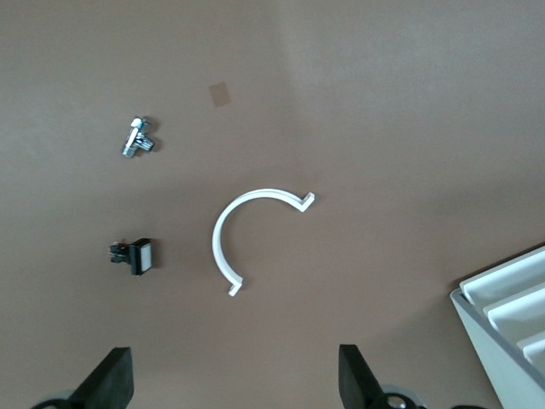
To grasp the curved white clip, the jaws have to slide right.
Ignoring sideways offset, the curved white clip is ahead of the fingertips along the gripper's pointing direction by 34 centimeters.
